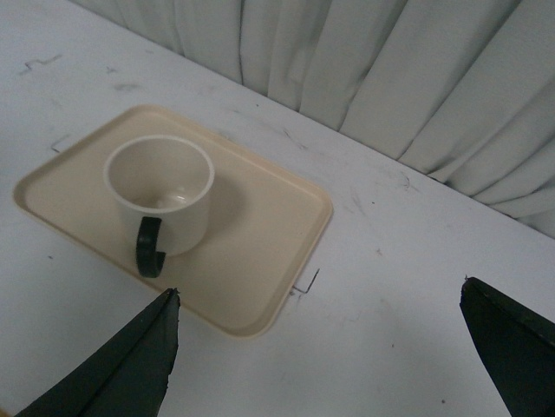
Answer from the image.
What's the forward offset of the flat beige rectangular plastic tray at column 260, row 279 from the fingertips along the tool axis?
approximately 20.7 cm

From the camera, how far is the white-cream tapered mug at column 159, row 195?
approximately 40.1 cm

How far should you strafe to line up with the white-cream tapered mug at column 159, row 195?
left 14.6 cm

Should you shift left or right to be lined up with the flat beige rectangular plastic tray at column 260, row 279?
left

